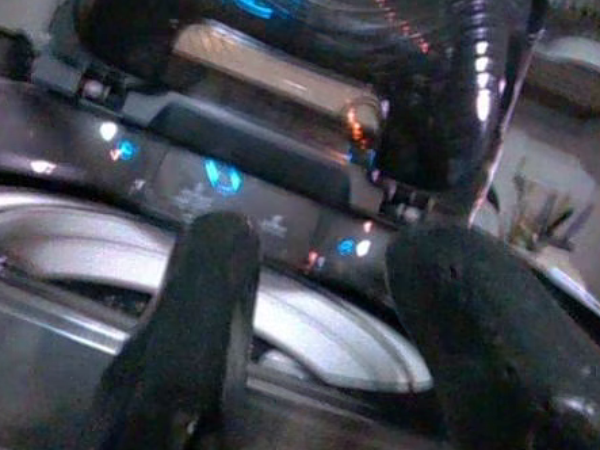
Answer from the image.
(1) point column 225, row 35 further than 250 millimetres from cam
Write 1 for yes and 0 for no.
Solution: 1
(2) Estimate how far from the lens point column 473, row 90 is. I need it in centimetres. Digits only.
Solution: 53.5
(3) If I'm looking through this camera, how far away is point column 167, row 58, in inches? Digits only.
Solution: 19.6
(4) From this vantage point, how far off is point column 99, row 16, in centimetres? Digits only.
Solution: 47.2
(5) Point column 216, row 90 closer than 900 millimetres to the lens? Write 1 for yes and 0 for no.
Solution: 1
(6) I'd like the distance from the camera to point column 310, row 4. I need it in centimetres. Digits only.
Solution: 51.4
